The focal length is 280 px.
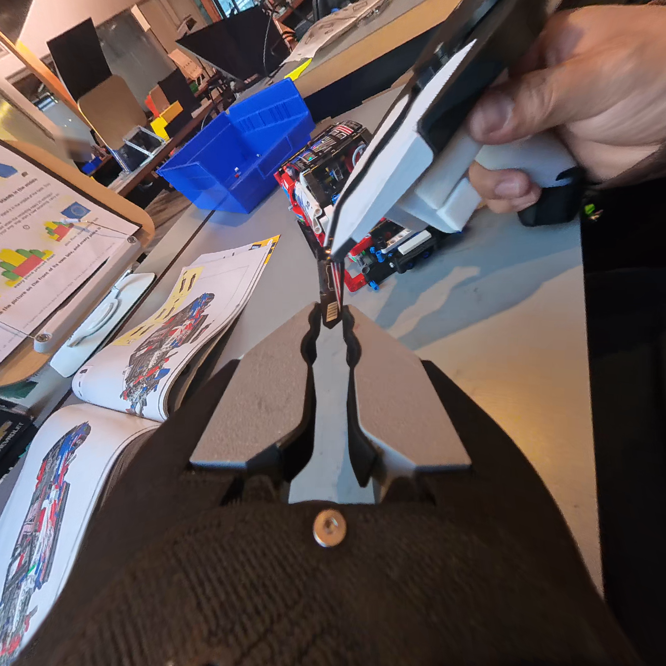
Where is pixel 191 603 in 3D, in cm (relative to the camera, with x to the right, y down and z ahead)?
(-2.1, 4.0, 4.2)

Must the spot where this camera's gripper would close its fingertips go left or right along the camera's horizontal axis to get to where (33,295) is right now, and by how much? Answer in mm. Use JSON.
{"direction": "left", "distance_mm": 412}

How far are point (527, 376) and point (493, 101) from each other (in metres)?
0.132

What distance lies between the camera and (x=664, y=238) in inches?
8.71

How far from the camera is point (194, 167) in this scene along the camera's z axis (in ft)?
1.408

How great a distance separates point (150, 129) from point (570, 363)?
7.792ft

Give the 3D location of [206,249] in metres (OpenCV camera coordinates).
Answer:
(-0.220, -0.145, 0.487)

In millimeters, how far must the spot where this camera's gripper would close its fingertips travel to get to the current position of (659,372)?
227

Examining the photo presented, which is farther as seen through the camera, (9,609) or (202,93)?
(202,93)

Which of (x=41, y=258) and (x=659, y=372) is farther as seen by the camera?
(x=41, y=258)

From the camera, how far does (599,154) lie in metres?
0.154

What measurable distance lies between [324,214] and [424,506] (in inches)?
10.55

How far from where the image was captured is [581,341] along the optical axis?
0.147 m

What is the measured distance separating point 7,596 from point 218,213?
57.5cm

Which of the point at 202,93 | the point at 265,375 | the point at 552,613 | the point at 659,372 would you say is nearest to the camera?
the point at 552,613

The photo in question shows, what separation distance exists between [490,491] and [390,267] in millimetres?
199

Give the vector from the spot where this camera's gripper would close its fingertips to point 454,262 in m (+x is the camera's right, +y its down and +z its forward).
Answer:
(0.094, -0.039, 0.063)

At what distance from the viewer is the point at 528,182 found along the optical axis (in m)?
0.162

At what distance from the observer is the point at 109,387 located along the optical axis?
291mm

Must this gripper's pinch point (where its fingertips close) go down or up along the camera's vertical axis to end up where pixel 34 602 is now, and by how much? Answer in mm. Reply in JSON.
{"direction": "down", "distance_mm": 203}

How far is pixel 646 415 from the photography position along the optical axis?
0.181 meters

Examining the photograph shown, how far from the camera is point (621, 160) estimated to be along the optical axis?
15.0cm

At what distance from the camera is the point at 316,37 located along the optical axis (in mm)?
527

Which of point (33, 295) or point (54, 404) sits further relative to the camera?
point (54, 404)

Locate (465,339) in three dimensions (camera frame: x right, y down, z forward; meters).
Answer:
(0.084, 0.004, 0.177)

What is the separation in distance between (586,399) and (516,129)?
0.130 m

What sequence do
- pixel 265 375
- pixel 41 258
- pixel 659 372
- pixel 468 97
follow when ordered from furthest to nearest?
1. pixel 41 258
2. pixel 659 372
3. pixel 468 97
4. pixel 265 375
